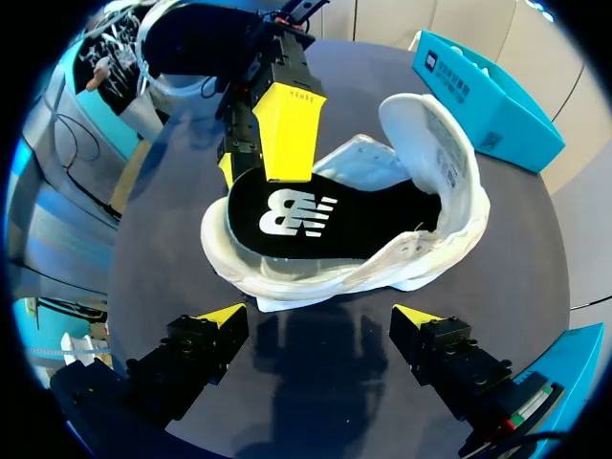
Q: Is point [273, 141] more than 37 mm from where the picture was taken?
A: yes
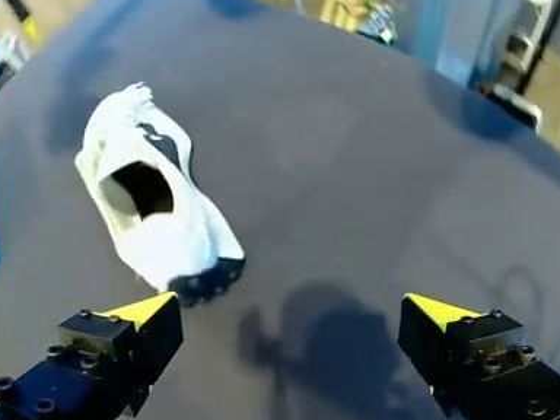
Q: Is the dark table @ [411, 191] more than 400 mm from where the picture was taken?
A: no
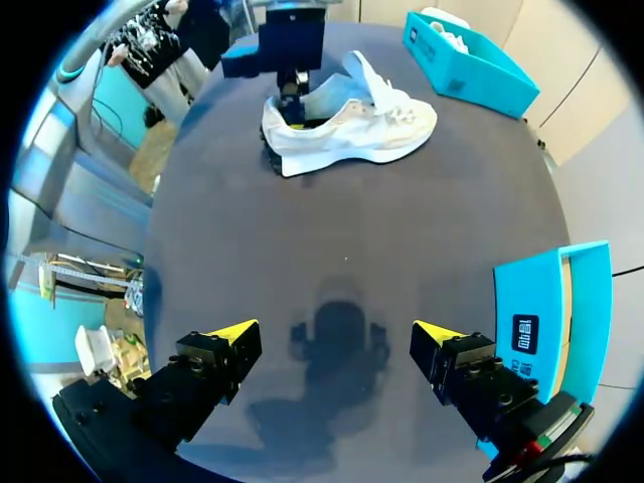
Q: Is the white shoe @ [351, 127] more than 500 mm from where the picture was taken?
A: no
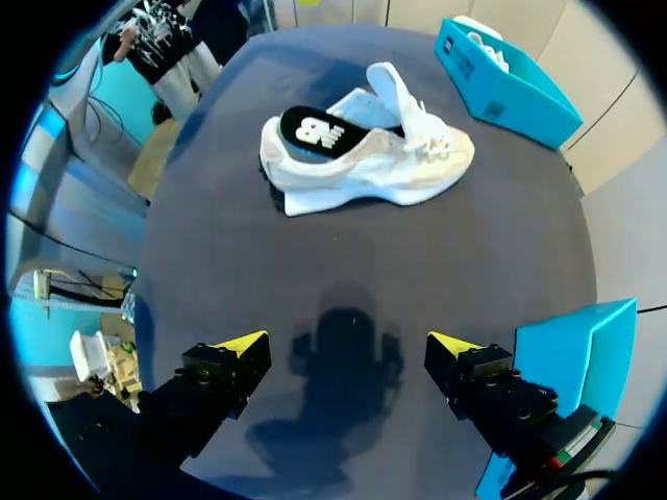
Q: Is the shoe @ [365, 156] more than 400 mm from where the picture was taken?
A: no
